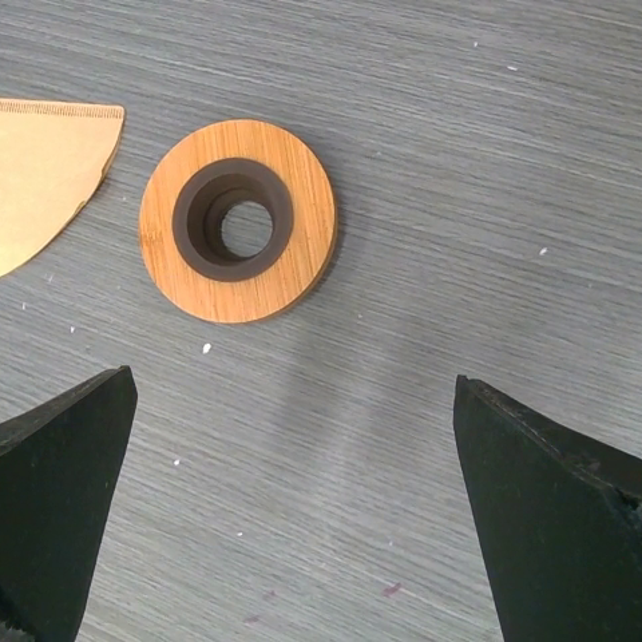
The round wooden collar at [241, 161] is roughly 10.0 cm across.
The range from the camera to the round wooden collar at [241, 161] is 27.9 cm.
